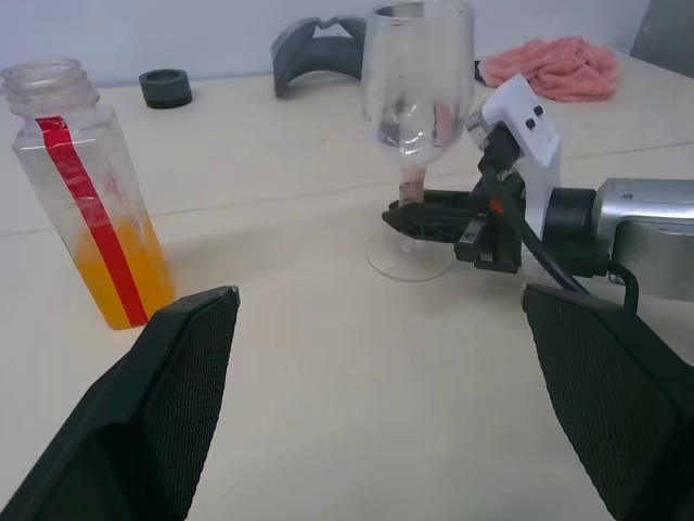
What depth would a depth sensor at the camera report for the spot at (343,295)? About 30.2 centimetres
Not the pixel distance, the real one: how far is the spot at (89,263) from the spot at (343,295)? About 15.8 centimetres
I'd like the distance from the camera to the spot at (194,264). About 32.9 centimetres
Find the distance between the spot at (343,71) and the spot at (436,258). About 43.3 centimetres
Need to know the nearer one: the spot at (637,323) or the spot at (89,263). The spot at (637,323)
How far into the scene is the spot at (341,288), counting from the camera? About 30.8 centimetres
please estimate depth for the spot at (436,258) About 33.1 centimetres
